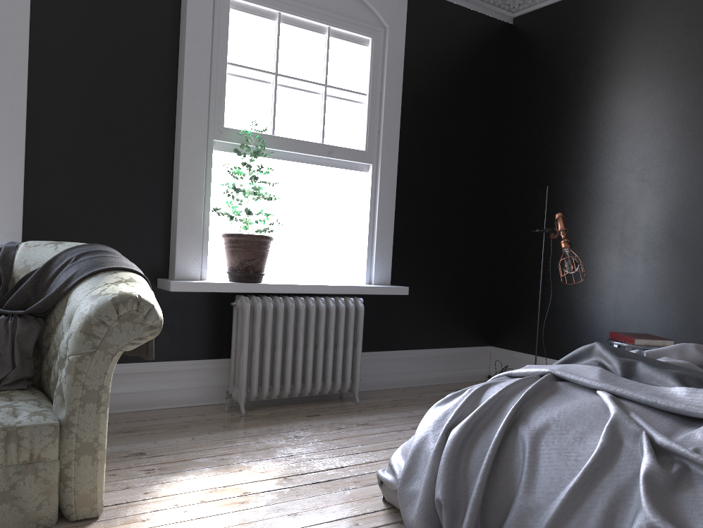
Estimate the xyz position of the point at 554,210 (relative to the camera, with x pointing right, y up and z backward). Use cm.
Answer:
(182, 48, -560)

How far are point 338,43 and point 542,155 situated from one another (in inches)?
84.2

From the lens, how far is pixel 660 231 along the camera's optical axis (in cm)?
477

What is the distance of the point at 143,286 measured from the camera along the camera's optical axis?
2.82 m

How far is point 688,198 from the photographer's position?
15.1 ft

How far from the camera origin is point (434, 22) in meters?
5.58

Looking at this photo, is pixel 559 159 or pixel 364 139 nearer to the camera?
pixel 364 139

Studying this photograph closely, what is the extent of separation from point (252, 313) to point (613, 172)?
313 cm

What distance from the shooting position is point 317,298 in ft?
15.4

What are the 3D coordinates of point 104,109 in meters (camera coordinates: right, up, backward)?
(-1.61, 1.01, -4.10)

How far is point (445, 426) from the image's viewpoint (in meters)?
2.52

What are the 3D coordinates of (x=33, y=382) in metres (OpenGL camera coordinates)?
(-1.57, -0.59, -3.08)

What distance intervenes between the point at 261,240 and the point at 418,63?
2282 millimetres

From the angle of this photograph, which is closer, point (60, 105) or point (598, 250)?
point (60, 105)

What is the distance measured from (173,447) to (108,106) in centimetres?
223

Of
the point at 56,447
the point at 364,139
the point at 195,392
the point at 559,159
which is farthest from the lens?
the point at 559,159

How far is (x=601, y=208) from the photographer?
5.20 meters

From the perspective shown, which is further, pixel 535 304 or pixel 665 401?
pixel 535 304

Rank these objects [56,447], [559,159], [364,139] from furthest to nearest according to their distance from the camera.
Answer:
1. [559,159]
2. [364,139]
3. [56,447]

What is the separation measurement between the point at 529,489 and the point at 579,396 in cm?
48

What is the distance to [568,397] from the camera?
2.45 m

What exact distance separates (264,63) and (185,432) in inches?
105

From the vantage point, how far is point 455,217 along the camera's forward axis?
19.1 feet
